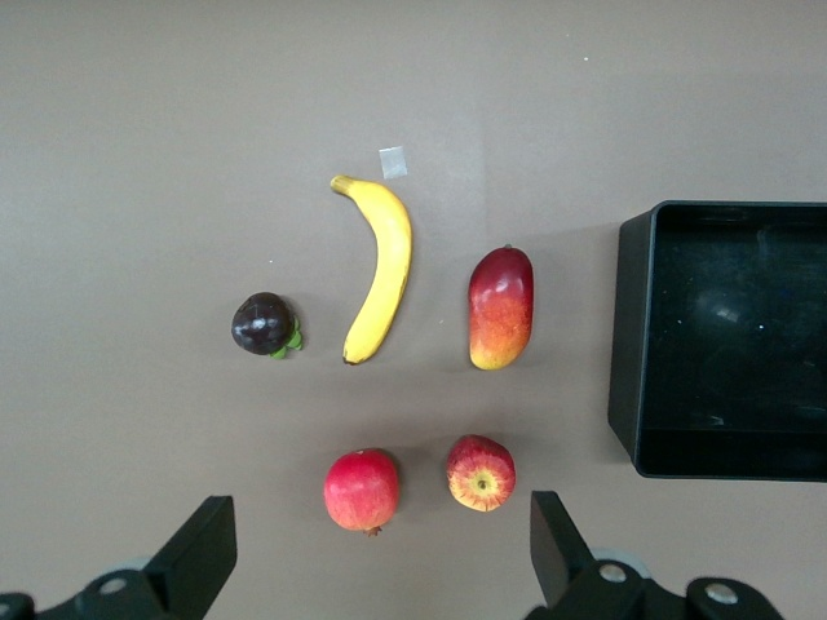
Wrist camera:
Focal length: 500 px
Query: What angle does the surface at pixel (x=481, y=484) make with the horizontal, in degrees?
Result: 7
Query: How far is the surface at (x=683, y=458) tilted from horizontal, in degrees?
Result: 88
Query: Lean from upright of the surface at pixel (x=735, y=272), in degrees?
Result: 90
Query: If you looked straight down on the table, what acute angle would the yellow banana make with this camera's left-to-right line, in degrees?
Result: 86
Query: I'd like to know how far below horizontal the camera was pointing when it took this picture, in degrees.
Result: 83
